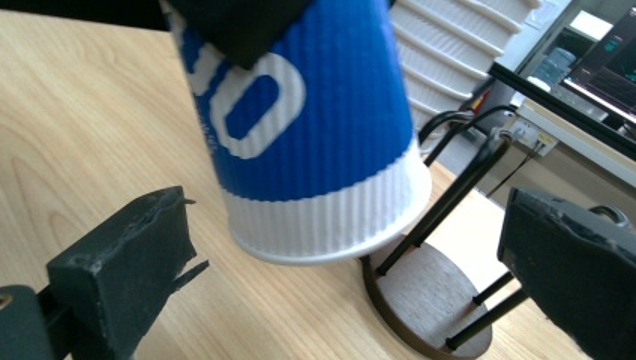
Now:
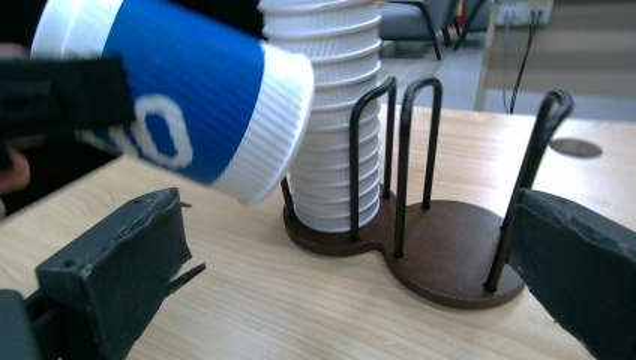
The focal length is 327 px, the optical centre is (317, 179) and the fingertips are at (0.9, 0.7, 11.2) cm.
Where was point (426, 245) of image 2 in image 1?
[408, 276]
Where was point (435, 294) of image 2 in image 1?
[400, 322]
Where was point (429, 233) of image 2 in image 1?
[413, 267]
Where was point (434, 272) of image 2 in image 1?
[407, 304]
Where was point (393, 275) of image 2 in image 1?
[366, 287]
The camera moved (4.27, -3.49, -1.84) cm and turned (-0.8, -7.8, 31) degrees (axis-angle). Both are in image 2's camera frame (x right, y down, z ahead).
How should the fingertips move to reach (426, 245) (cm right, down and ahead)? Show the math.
Same point in image 1: (408, 276)
Lens distortion: small
Corrected for the turn = (408, 276) rotated by (0.8, 7.8, -31) degrees = (495, 201)
Shift in x = 495 - 426 = 69 px
Pixels from centre = 495 - 317 = 178 px
Depth = (focal length * move right - pixels from centre * move ahead) / shift = (327 * 4.27 - 178 * (-1.84)) / 69 = (1396.29 - (-327.52)) / 69 = 1723.81 / 69 = 25.0 cm
Right of the camera = (x - centre x) * depth / focal length = (426 - 317) * 25.0 / 327 = 8.3 cm
Down from the camera = (y - centre y) * depth / focal length = (245 - 179) * 25.0 / 327 = 5.0 cm
Offset = (right, down, depth) - fingertips = (8.3, 5.0, 25.0) - (0.9, 0.7, 11.2) = (7.4, 4.3, 13.8) cm
Between the fingers? no
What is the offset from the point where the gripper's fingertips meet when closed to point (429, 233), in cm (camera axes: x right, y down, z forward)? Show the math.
Same point in image 1: (413, 267)
Lens distortion: small
Corrected for the turn = (413, 267) rotated by (0.8, 7.8, -31) degrees = (494, 190)
Shift in x = 494 - 429 = 65 px
Pixels from centre = 494 - 317 = 177 px
Depth = (focal length * move right - pixels from centre * move ahead) / shift = (327 * 4.27 - 177 * (-1.84)) / 65 = (1396.29 - (-325.68)) / 65 = 1721.97 / 65 = 26.5 cm
Right of the camera = (x - centre x) * depth / focal length = (429 - 317) * 26.5 / 327 = 9.1 cm
Down from the camera = (y - centre y) * depth / focal length = (233 - 179) * 26.5 / 327 = 4.4 cm
Offset = (right, down, depth) - fingertips = (9.1, 4.4, 26.5) - (0.9, 0.7, 11.2) = (8.2, 3.7, 15.3) cm
Between the fingers? no
